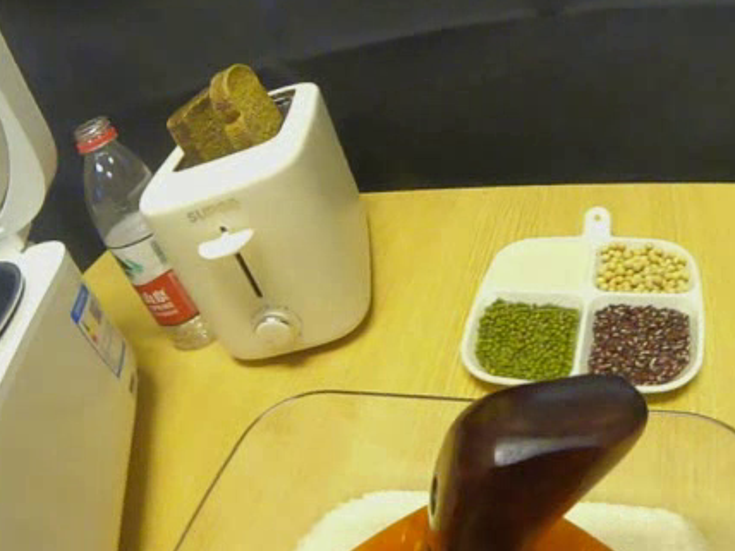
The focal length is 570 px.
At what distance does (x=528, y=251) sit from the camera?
421 mm

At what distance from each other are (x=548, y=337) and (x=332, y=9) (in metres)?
0.45

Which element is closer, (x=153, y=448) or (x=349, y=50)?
(x=153, y=448)

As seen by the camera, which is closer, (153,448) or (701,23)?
(153,448)

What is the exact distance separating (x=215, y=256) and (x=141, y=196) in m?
0.08

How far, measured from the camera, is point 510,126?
562 mm

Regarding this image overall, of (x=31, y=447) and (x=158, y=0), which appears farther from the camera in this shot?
(x=158, y=0)

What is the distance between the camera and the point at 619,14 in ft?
1.49

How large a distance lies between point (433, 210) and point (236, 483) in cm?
34.1

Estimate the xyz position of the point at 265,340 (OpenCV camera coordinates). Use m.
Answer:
(-0.075, 0.053, 0.394)

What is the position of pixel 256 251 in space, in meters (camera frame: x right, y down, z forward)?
(-0.070, -0.017, 0.344)

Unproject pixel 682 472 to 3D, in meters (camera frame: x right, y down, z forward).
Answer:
(0.157, 0.117, 0.233)

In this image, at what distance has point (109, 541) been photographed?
26.8cm

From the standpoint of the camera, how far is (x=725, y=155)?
494 millimetres

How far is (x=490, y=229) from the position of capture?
48.1 cm

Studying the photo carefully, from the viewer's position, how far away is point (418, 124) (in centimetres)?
59.1

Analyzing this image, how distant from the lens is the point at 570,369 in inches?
12.23

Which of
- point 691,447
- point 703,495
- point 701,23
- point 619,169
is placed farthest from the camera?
point 619,169

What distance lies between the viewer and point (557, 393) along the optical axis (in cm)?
8.3

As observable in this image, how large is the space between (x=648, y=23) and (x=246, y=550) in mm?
605

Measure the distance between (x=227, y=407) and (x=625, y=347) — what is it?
0.28 m

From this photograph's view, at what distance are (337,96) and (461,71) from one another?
0.468ft

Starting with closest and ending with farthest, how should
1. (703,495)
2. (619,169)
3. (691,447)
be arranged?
1. (703,495)
2. (691,447)
3. (619,169)
